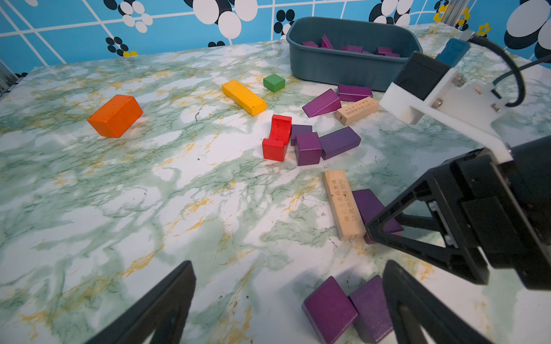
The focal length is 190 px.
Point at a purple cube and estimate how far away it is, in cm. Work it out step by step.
Pixel: (331, 313)
Edge pixels: (311, 324), (348, 298)
Size in the image = √((348 − 311)² + (324 − 298)²) = 45 px
Actual size ≈ 3.2 cm
Distance = focal length × actual size ÷ size in the image = 190 × 3.2 ÷ 45 = 13.5 cm
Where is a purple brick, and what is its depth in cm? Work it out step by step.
Pixel: (339, 141)
Edge pixels: (334, 131), (343, 152)
Size in the image = √((343 − 334)² + (152 − 131)²) = 23 px
Actual size ≈ 3.1 cm
Distance = focal length × actual size ÷ size in the image = 190 × 3.1 ÷ 23 = 25.6 cm
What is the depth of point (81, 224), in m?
0.207
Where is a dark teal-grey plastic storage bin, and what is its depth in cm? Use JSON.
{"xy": [320, 65], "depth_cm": 35.3}
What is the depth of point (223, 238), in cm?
20.1
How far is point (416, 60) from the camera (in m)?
0.146
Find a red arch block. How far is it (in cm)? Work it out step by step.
Pixel: (274, 145)
Edge pixels: (271, 159), (282, 115)
Size in the image = √((282 − 271)² + (159 − 115)²) = 45 px
Actual size ≈ 6.2 cm
Distance = focal length × actual size ÷ size in the image = 190 × 6.2 ÷ 45 = 26.2 cm
